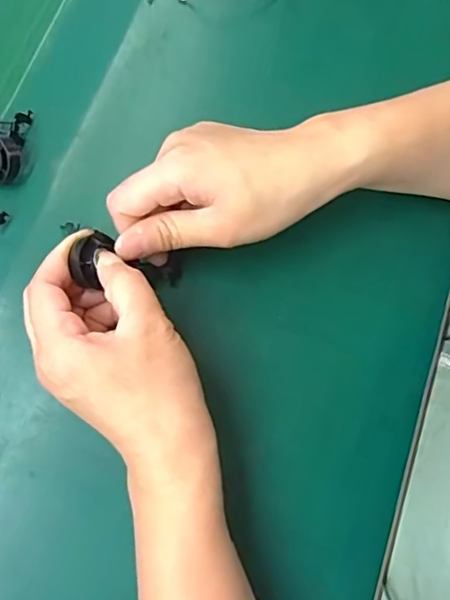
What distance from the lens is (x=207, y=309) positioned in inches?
12.71

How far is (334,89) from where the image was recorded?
0.386 meters

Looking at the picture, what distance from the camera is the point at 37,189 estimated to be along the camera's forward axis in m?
0.320

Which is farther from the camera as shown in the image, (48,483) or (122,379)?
(48,483)

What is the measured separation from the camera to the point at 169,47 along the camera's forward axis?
0.360m

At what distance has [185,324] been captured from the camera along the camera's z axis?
0.317 meters

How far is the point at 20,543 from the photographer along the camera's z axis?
0.903ft

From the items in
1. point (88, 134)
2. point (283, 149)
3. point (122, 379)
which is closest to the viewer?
point (122, 379)

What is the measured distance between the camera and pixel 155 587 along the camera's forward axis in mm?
222

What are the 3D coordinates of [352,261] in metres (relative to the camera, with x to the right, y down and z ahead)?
(0.076, -0.024, 0.341)

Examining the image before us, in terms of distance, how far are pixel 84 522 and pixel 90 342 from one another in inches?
4.37

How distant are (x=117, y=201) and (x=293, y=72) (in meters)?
0.188

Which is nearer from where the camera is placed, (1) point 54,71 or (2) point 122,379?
(2) point 122,379

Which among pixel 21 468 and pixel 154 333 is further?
pixel 21 468

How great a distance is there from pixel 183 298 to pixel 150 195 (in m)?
0.078

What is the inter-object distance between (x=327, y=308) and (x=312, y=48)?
19.1cm

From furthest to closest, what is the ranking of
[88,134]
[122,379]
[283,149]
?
[88,134], [283,149], [122,379]

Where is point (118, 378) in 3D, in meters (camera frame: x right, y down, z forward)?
(-0.046, 0.033, 0.226)

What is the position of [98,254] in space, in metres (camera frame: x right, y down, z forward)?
(-0.065, -0.024, 0.269)

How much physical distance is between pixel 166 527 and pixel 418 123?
22.6 cm

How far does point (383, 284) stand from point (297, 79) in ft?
0.518

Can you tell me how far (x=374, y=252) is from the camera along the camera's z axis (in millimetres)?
342

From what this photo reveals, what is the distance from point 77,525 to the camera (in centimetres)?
28.3
